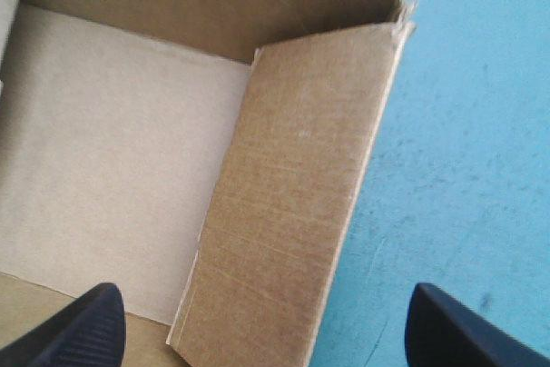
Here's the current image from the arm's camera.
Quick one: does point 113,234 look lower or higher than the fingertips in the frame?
higher
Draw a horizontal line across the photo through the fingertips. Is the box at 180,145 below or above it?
above
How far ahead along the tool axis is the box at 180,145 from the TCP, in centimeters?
18.6
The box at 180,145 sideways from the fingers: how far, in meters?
left 0.054
